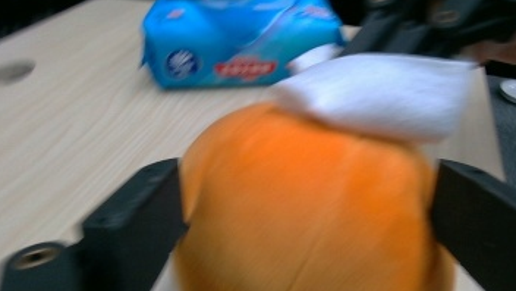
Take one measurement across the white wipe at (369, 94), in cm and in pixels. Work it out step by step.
True size: about 2.6 cm
Opposite edges: (365, 132), (374, 55)
Size in pixels = sqrt((374 - 365)^2 + (132 - 55)^2) = 78 px
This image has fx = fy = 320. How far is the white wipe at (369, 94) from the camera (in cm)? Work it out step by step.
Depth = focal length * true size / size in pixels = 320 * 2.6 / 78 = 10.7 cm
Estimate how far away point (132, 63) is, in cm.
37.4
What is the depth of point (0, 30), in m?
1.506
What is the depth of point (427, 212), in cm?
9.2
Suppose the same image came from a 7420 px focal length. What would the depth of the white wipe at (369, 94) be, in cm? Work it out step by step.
Depth = focal length * true size / size in pixels = 7420 * 2.6 / 78 = 247.3 cm
